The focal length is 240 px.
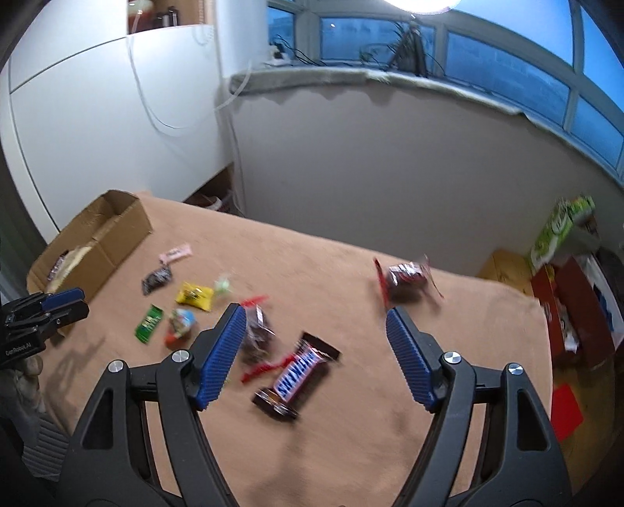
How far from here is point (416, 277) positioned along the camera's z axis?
23.1 cm

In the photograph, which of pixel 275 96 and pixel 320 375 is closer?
pixel 320 375

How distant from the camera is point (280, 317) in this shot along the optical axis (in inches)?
9.38

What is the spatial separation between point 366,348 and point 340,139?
57.1 cm

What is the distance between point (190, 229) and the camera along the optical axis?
13.32 inches

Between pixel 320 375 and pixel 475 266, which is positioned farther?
pixel 475 266

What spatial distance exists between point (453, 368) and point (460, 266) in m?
0.826

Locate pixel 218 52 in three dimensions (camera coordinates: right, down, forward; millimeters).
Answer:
(-298, -609, 521)

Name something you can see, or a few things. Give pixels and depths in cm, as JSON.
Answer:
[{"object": "red-wrapped snack", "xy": [406, 275], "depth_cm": 23.2}]

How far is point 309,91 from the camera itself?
0.555 meters

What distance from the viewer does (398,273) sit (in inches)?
9.26

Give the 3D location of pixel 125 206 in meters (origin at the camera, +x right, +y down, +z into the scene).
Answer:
(-0.352, -0.076, 0.345)

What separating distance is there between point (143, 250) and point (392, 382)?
1.243 ft

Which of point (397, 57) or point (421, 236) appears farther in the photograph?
point (421, 236)

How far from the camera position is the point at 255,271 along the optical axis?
0.922 feet

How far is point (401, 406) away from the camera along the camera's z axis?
6.59 inches

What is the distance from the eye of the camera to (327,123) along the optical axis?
23.69 inches

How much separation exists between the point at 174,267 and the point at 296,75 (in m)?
0.566
